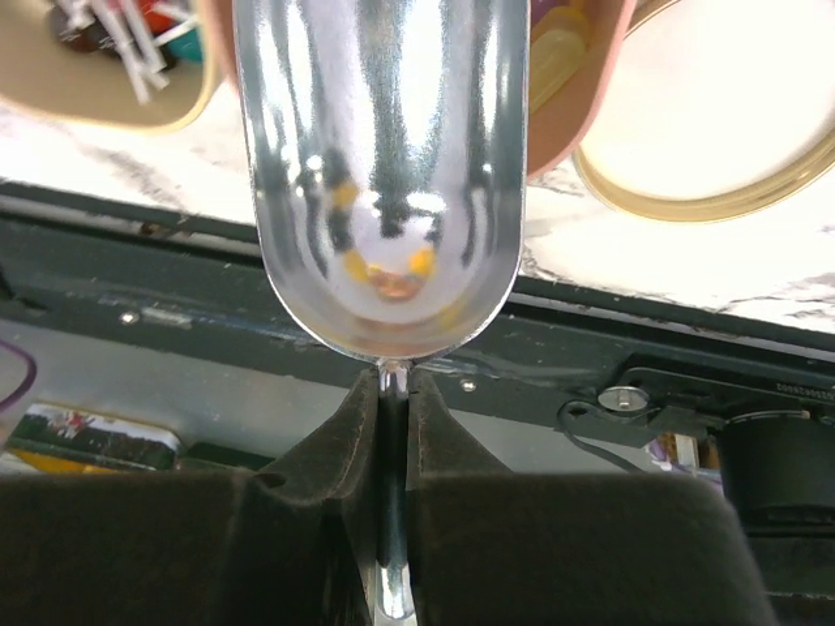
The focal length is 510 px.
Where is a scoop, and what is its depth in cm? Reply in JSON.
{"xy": [386, 107], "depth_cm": 10.4}
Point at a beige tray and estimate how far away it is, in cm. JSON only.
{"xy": [50, 81], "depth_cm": 16.8}
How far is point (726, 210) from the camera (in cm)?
18.9
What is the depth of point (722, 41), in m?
0.15
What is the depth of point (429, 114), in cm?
10.4
